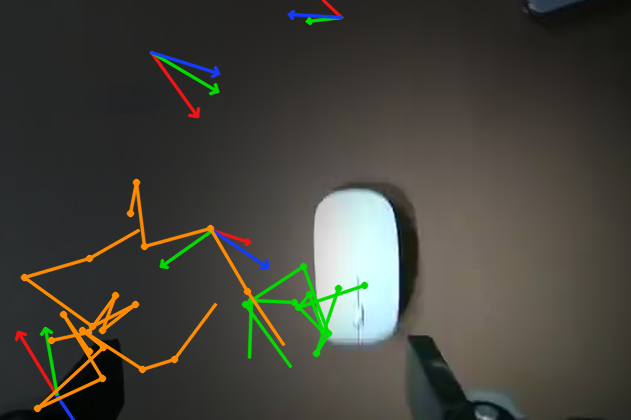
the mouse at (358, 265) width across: 0.058 m
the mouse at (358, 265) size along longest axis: 0.113 m
